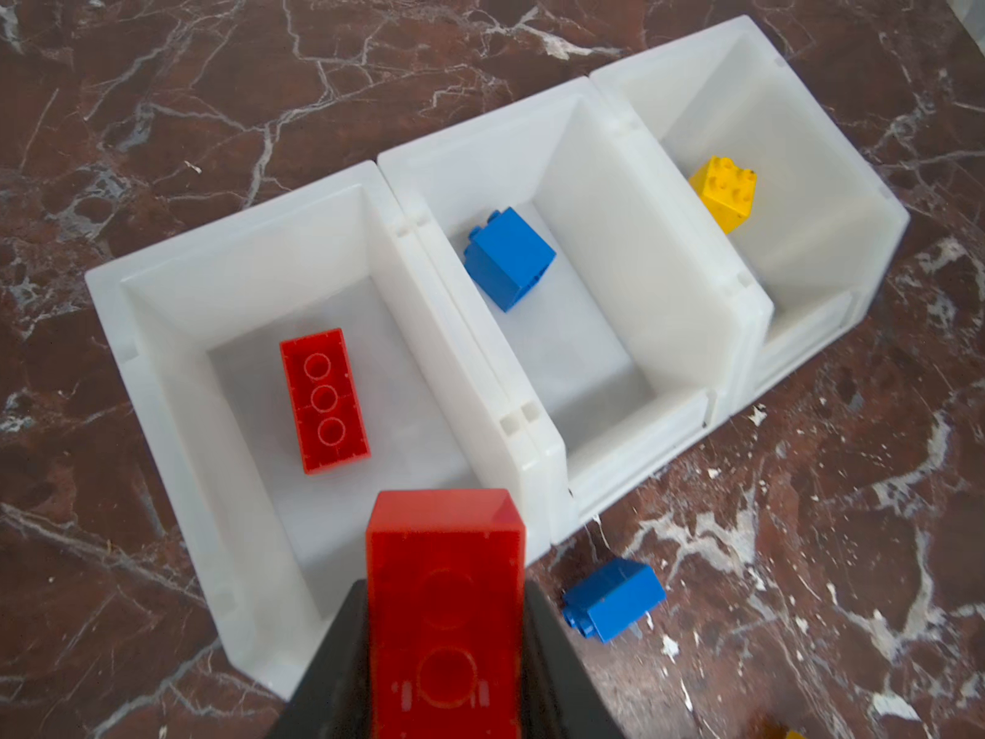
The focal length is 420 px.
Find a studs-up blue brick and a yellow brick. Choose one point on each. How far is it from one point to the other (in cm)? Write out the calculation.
Studs-up blue brick: at (510, 255), depth ≈ 23.2 cm
Yellow brick: at (723, 186), depth ≈ 25.4 cm
Gap in the image plane ≈ 14.2 cm
Depth gap = 25.4 − 23.2 = 2.2 cm
Straight-line distance = √(gap in the image plane² + depth gap²) = √(14.2² + 2.2²) = 14.4 cm
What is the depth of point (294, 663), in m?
0.15
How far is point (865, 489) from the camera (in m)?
0.26
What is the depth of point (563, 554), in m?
0.23
